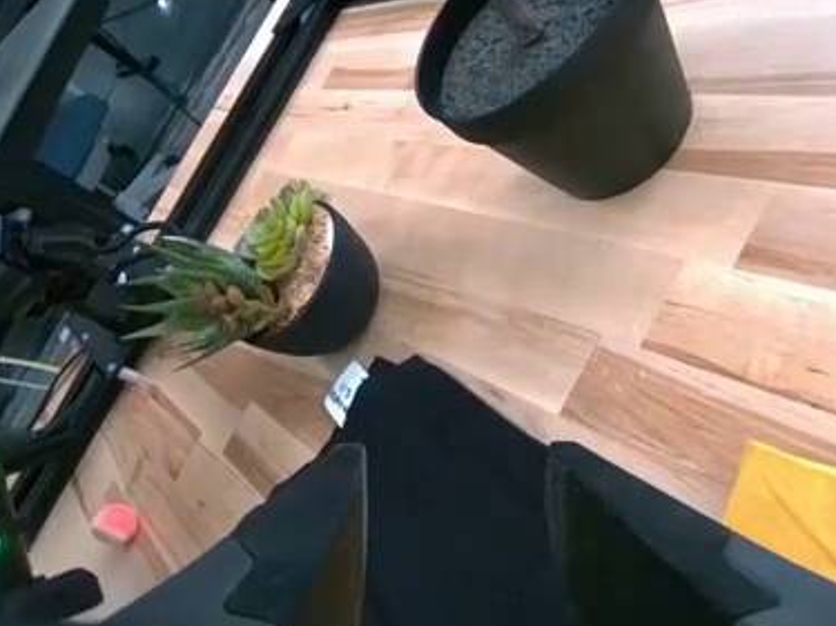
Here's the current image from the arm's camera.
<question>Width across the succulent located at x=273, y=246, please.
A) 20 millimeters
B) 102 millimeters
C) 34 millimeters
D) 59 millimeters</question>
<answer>D) 59 millimeters</answer>
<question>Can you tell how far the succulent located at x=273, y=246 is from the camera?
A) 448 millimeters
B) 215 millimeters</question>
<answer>A) 448 millimeters</answer>
